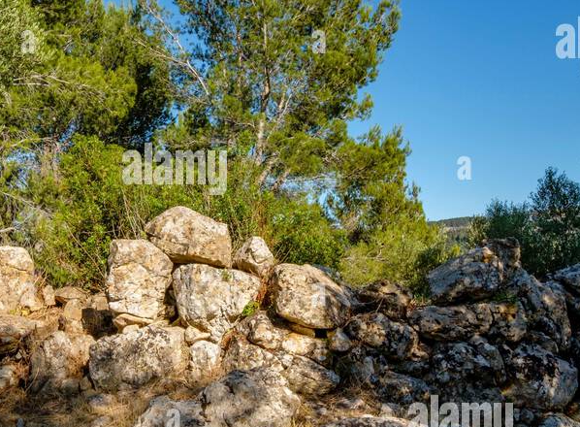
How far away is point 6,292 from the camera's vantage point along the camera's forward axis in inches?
415

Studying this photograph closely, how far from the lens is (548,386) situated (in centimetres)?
995

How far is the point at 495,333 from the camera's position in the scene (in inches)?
403

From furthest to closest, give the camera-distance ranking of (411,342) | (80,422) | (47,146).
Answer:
(47,146), (411,342), (80,422)

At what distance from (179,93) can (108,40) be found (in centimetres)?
352

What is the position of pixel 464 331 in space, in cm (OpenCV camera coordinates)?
(271, 191, 1019)

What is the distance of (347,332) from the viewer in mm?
10028

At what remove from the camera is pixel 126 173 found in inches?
470

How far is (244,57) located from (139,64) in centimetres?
424

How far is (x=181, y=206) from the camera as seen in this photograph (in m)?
11.5

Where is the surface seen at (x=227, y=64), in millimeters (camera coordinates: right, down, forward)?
(-2564, -5864, 22787)

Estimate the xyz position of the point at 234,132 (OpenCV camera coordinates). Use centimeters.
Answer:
(-226, -314, 2245)

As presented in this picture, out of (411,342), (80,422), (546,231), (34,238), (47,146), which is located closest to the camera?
(80,422)

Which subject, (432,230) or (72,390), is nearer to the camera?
(72,390)

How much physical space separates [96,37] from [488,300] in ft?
59.2

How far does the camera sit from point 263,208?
41.0 feet

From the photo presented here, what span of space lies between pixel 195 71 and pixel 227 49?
1534 millimetres

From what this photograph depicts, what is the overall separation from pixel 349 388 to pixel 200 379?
2.34m

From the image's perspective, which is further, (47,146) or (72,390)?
(47,146)

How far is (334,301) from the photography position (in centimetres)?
998

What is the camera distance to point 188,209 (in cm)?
1075

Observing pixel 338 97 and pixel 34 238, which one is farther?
pixel 338 97

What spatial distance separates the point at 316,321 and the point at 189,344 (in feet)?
7.05
